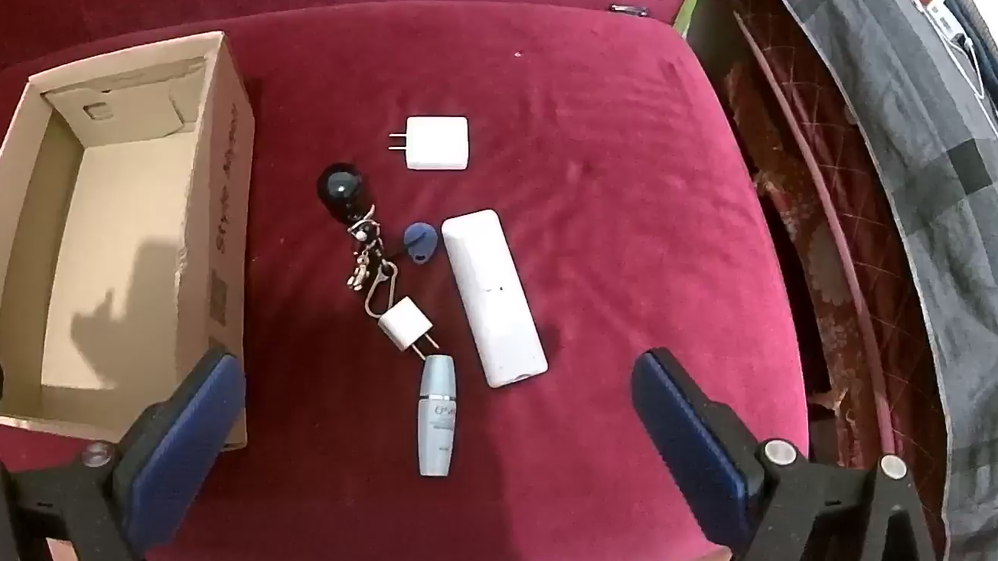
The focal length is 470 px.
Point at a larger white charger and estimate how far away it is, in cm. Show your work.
Pixel: (439, 141)
Endpoints: (403, 143), (468, 143)
Span in the image = 468 - 403 = 65 px
Real span ~ 5.3 cm
Depth = focal length * real span / span in the image = 470 * 5.3 / 65 = 38.3 cm
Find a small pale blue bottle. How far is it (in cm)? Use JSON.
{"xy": [437, 413], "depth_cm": 30.1}
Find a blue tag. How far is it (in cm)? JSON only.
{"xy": [420, 236], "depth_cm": 37.1}
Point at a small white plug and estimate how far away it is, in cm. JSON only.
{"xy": [406, 321], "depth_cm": 32.8}
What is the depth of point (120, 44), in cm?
48.7
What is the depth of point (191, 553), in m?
0.248
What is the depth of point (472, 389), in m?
0.329
